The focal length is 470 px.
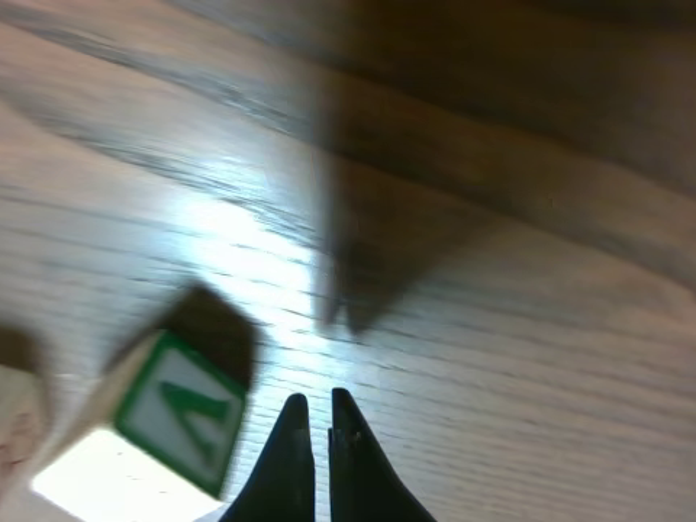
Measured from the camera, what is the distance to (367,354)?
0.11 metres

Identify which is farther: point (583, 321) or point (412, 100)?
point (583, 321)

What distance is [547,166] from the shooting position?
85 mm

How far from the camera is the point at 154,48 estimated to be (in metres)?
0.08

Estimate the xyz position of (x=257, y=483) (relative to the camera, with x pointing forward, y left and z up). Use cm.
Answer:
(6.2, 1.2, -3.0)

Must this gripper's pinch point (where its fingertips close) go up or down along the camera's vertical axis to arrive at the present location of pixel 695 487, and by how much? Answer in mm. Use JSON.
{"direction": "down", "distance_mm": 22}

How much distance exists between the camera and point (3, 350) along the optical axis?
4.52 inches

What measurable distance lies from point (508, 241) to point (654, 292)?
0.101ft

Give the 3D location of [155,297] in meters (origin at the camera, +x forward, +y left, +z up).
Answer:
(0.104, 0.044, -0.008)

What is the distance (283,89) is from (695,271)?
8.3cm

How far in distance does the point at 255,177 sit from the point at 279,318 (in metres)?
0.03

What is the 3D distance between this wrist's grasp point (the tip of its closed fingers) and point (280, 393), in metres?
0.02

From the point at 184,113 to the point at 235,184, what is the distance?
16mm

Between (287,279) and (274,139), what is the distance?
0.098 feet

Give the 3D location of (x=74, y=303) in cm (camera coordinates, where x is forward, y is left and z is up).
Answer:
(10.6, 6.5, -1.0)

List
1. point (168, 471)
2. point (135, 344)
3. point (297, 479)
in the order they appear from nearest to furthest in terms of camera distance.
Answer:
point (297, 479), point (168, 471), point (135, 344)

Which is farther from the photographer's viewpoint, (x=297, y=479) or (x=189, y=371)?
(x=189, y=371)

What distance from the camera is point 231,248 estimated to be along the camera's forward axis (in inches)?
3.78

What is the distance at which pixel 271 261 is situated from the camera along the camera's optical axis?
0.10m

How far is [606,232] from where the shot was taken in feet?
0.30

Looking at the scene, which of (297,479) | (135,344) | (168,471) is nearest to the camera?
(297,479)

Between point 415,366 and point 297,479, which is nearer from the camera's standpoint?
point 297,479

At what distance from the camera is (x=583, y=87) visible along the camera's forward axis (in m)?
0.08

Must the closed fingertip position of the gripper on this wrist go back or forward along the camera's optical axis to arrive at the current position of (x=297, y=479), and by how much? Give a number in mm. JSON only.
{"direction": "back", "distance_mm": 31}

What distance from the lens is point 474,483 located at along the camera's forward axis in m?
0.13

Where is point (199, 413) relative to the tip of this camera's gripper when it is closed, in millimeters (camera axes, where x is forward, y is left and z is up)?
(7, 24, 1)

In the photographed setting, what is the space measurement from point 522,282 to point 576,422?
0.142ft
